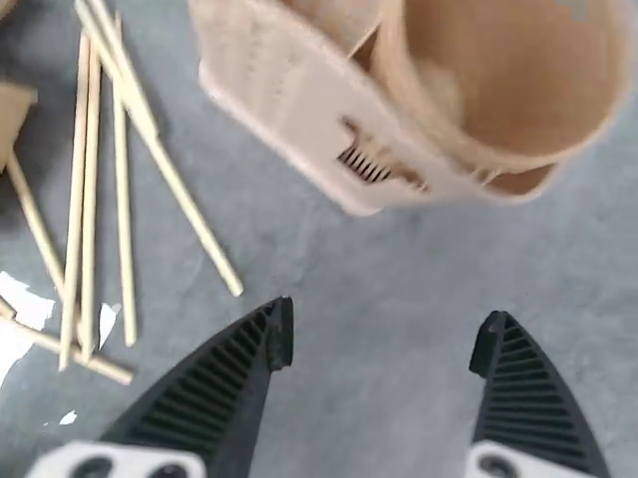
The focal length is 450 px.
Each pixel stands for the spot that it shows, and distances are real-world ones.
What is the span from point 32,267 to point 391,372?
0.226 m

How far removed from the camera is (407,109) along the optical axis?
0.132m

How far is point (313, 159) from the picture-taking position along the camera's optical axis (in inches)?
10.36

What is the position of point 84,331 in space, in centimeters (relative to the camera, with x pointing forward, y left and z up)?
(26.0, 14.1, -5.3)

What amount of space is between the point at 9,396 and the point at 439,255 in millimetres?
273

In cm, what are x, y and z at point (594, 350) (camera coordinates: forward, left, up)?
(33.3, -19.6, -8.2)

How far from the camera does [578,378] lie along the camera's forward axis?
1.083ft

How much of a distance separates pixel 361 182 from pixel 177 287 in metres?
0.129

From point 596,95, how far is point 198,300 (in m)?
0.227

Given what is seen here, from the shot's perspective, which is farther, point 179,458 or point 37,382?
point 37,382

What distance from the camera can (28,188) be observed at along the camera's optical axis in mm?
255

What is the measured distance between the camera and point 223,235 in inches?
10.91

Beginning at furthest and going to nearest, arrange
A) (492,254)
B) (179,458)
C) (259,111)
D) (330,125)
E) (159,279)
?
(492,254) → (159,279) → (259,111) → (330,125) → (179,458)

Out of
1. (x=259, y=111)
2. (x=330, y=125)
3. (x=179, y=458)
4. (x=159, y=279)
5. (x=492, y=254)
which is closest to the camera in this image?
(x=179, y=458)

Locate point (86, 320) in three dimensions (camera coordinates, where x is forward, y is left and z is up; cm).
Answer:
(26.1, 14.0, -4.7)

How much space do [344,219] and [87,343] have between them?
0.556 ft

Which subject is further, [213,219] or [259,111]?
[213,219]

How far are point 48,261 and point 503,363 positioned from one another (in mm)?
252

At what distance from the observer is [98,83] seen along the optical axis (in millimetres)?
261

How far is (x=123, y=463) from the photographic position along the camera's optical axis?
7.0cm

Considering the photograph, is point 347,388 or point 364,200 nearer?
point 364,200

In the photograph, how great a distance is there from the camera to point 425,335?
0.304 metres

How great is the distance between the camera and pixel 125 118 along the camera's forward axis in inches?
10.43
